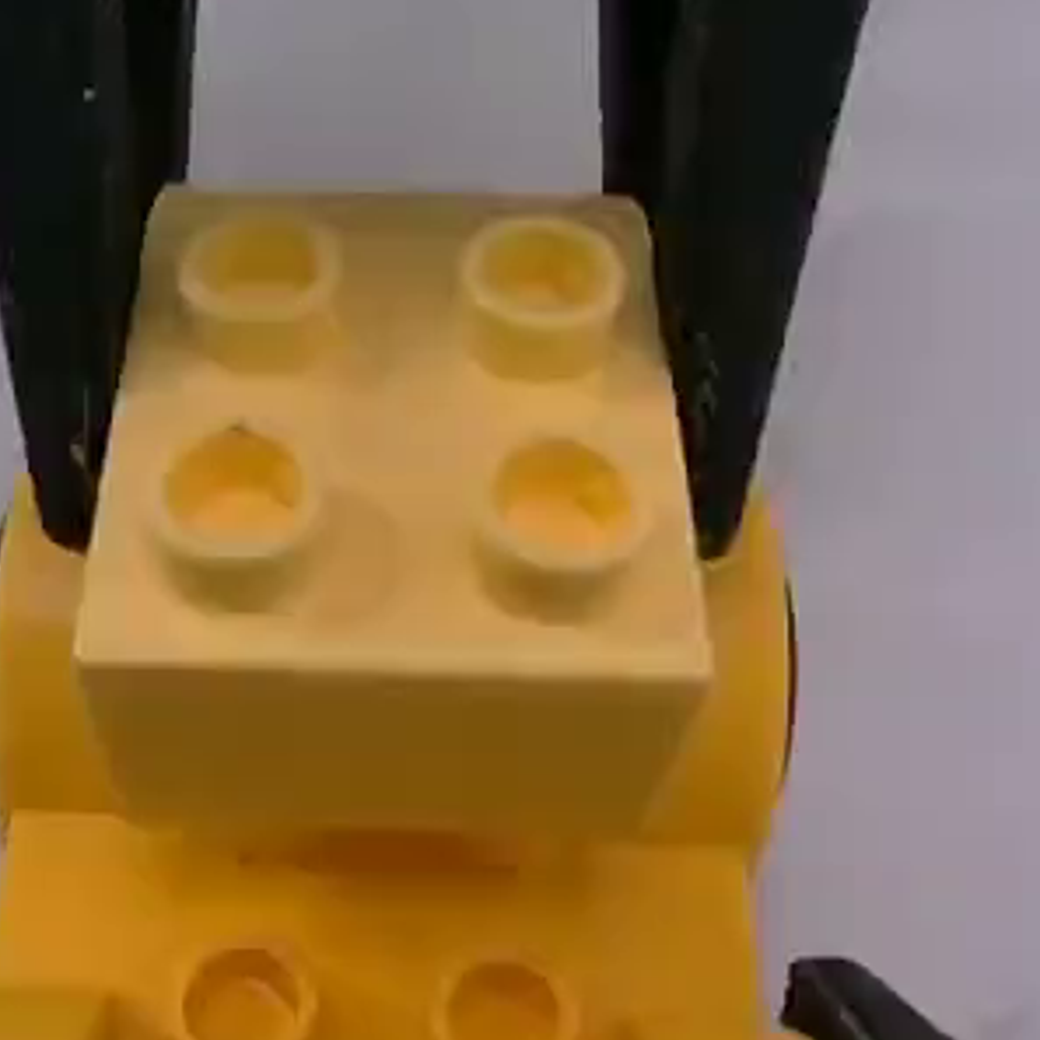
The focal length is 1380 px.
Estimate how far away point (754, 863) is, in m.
0.094
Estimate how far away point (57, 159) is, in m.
0.075
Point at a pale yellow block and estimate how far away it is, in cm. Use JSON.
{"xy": [397, 498], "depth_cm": 7.4}
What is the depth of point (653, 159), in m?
0.100
